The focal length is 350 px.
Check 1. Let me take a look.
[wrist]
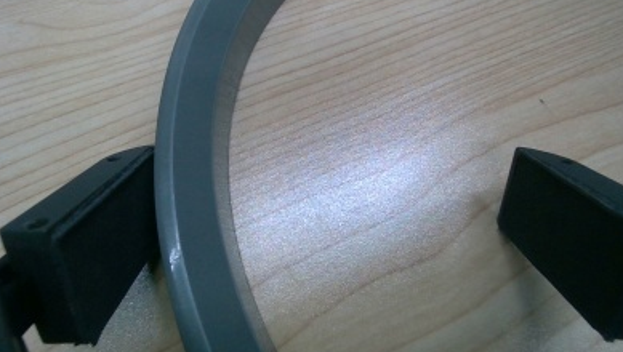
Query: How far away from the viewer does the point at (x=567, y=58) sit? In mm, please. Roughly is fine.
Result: 120 mm
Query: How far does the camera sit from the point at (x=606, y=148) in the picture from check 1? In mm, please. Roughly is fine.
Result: 107 mm
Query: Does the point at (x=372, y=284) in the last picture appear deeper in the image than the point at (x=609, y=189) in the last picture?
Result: Yes
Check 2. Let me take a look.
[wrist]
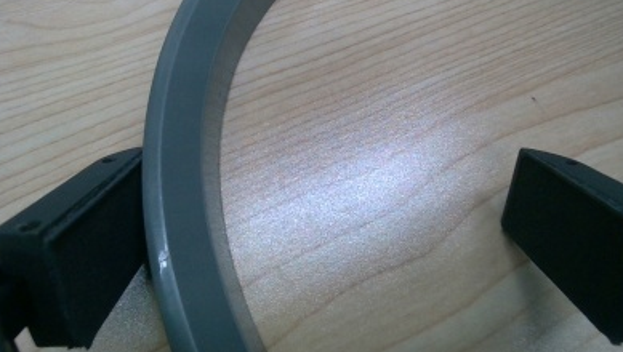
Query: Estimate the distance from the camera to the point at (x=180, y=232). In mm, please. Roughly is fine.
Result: 72 mm
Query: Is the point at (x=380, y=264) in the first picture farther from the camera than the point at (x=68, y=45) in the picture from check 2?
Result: No
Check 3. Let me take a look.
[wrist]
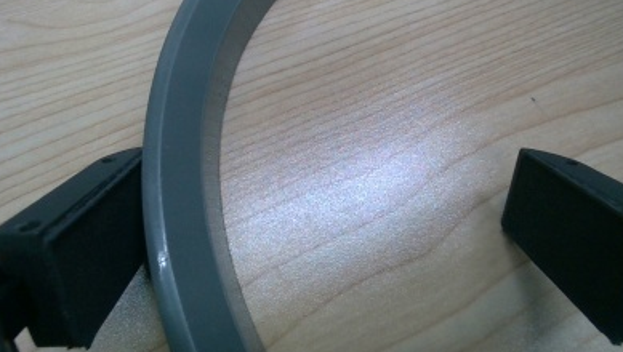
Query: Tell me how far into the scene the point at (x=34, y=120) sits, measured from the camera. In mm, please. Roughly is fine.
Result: 106 mm
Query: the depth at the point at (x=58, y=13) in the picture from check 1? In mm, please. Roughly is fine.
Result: 123 mm
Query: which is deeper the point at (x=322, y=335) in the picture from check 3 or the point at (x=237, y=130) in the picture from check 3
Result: The point at (x=237, y=130) in the picture from check 3
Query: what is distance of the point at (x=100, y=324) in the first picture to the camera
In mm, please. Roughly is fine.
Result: 63 mm
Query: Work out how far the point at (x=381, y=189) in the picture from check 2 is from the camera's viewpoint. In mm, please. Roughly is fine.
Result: 100 mm
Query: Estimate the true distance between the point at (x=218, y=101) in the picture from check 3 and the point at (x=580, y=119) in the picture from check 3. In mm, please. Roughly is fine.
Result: 114 mm
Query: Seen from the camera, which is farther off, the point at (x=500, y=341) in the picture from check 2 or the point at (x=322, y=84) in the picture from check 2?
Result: The point at (x=322, y=84) in the picture from check 2
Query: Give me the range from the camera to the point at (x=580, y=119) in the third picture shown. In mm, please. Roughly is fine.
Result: 110 mm
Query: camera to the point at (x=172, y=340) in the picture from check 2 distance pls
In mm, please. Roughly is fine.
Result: 62 mm
